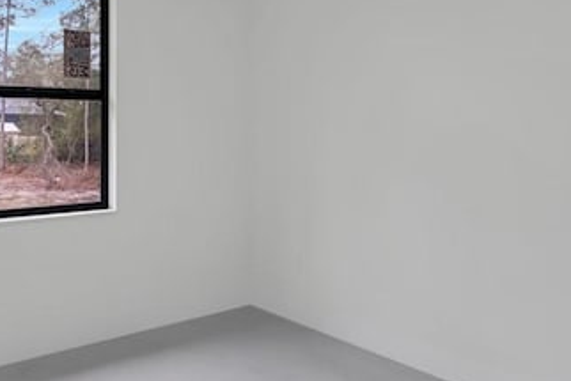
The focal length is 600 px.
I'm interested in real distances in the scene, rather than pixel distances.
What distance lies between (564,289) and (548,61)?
102 centimetres

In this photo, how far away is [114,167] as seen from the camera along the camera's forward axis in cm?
363

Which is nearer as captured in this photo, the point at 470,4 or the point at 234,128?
the point at 470,4

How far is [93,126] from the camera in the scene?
3614 millimetres

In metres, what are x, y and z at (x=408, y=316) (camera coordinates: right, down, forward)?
(0.65, 0.68, 3.59)

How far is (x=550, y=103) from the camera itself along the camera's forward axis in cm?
295

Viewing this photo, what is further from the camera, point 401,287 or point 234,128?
point 234,128

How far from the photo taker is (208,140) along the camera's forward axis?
414 centimetres

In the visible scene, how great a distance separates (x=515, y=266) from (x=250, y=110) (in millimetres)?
2031

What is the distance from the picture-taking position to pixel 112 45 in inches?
140

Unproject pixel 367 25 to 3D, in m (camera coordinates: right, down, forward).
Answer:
(0.48, -0.98, 3.63)

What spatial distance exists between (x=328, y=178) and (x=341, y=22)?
0.98 m

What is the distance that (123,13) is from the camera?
356cm

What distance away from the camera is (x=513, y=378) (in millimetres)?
3197

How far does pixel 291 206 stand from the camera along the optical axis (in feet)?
13.7

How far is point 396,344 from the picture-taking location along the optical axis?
367 centimetres

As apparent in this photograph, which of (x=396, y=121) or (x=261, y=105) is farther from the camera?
(x=261, y=105)

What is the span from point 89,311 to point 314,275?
1454mm

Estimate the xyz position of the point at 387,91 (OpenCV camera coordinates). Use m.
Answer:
(0.57, -0.58, 3.57)

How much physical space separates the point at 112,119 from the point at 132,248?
83 cm

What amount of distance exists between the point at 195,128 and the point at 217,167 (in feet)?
1.09
